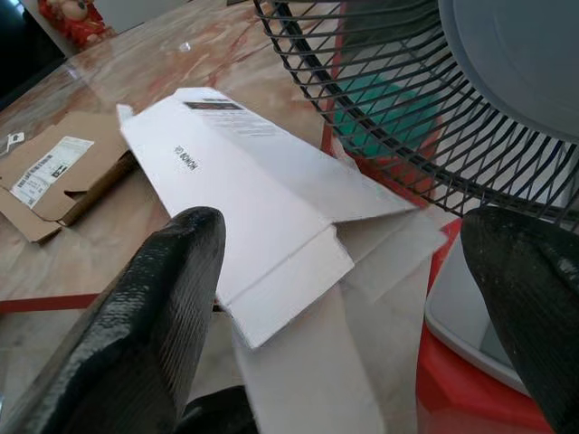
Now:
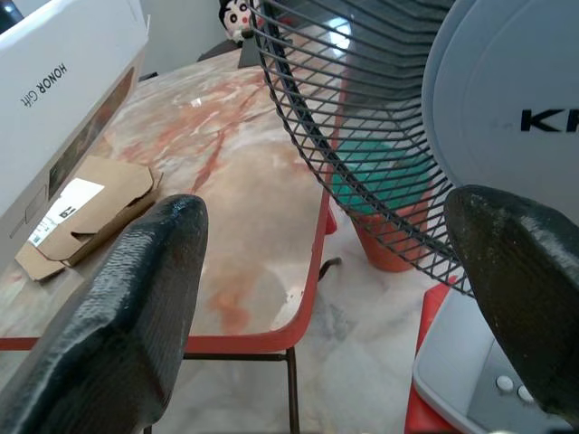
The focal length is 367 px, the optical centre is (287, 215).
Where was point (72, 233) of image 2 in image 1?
[66, 192]
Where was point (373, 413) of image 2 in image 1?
[385, 352]
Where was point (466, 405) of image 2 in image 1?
[479, 339]
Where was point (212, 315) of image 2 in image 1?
hidden
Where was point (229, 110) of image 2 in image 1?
[219, 52]
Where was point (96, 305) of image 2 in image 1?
on the gripper
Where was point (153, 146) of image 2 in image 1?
[143, 96]
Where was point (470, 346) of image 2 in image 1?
hidden
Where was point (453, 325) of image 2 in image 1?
hidden
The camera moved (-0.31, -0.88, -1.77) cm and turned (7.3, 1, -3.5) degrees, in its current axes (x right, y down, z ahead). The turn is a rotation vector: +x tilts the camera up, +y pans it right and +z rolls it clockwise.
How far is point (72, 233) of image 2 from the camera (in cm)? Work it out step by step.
Same point in image 1: (66, 192)
Lens distortion: small
Corrected for the turn = (66, 192) rotated by (-7.3, -1, 3.5) degrees = (58, 225)
Disparity in x = 58 − 72 = -14 px
Pixels from centre = 58 − 287 = -229 px
Depth = (focal length × move right − pixels from centre × move ahead) / disparity = (367 × (-0.31) − (-229) × (-1.77)) / (-14) = (-113.77 − 405.33) / (-14) = -519.1 / (-14) = 37.1 cm
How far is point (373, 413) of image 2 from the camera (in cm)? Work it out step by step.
Same point in image 1: (385, 352)
Lens distortion: small
Corrected for the turn = (385, 352) rotated by (-7.3, -1, 3.5) degrees = (373, 413)
Disparity in x = 373 − 373 = 0 px, too small to triangulate
Depth by eye ≈ 82.9 cm
